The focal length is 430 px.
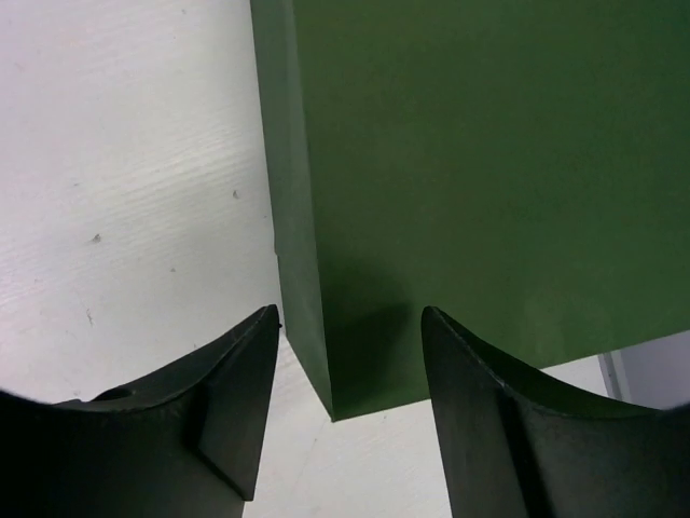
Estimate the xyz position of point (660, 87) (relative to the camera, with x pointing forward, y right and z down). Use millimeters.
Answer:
(181, 133, -77)

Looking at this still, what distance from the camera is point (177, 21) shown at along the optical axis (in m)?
0.220

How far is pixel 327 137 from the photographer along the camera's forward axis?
0.143m

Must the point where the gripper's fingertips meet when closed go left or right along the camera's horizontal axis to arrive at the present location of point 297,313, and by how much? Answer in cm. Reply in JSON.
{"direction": "left", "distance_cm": 2.6}

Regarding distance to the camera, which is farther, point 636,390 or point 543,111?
point 636,390

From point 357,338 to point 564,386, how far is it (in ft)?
0.283

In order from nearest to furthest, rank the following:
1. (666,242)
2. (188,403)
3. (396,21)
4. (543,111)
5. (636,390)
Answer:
(188,403) → (396,21) → (543,111) → (666,242) → (636,390)

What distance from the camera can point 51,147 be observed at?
0.686 ft

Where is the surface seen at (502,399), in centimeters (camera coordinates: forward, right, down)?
(7.0, 2.5, 2.2)

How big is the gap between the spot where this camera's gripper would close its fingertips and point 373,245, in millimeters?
27

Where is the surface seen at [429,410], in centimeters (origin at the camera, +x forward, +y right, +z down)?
(30.1, 5.4, 10.3)

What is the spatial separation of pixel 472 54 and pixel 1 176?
223 mm

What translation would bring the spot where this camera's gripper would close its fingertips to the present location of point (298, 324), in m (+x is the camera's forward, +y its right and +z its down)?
(0.060, -0.026, 0.011)

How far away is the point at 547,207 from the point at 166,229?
191 millimetres

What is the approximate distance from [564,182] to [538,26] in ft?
0.200

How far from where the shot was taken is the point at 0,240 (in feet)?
0.680

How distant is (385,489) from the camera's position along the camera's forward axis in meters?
0.297

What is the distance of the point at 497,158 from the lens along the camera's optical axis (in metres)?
0.163

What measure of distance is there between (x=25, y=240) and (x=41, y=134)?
5.3cm

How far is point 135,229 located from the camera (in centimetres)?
22.6

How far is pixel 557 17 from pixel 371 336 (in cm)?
14.1

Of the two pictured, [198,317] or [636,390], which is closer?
[198,317]

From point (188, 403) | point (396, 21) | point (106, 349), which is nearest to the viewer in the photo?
point (188, 403)

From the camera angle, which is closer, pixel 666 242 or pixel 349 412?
pixel 349 412

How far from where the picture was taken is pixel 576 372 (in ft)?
1.122

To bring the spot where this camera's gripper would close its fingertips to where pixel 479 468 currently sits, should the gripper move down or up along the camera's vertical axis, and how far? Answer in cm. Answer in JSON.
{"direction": "down", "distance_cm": 2.2}

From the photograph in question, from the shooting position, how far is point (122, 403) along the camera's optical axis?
0.066 m
